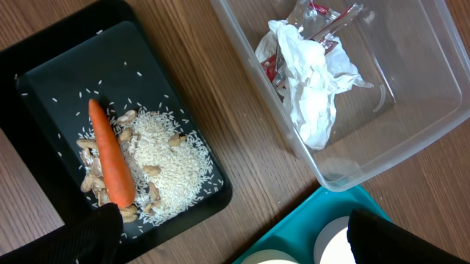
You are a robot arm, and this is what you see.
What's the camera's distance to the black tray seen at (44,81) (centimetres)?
29.0 centimetres
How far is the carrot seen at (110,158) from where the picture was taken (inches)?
11.0 inches
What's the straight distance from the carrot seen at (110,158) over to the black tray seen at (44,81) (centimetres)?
12.9 centimetres
